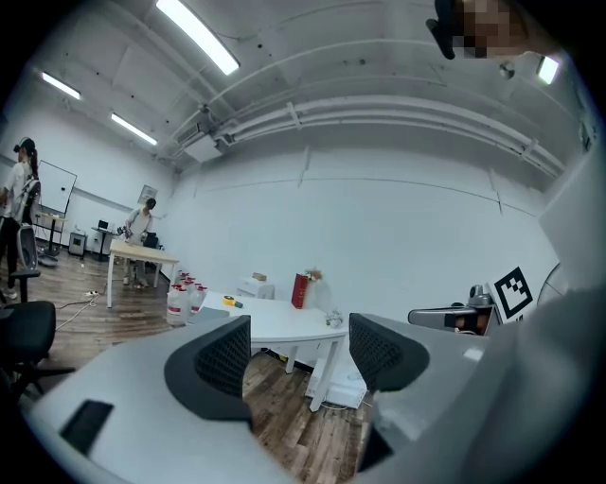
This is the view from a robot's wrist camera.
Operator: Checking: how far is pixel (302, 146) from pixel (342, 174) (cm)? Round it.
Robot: 87 centimetres
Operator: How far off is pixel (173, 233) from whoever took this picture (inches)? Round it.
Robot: 109 inches
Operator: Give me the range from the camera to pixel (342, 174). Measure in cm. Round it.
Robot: 160 centimetres
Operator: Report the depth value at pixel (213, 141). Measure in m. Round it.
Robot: 2.01 metres
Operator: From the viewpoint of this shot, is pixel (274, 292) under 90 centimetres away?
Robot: no
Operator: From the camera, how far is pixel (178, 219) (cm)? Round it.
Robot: 281 centimetres
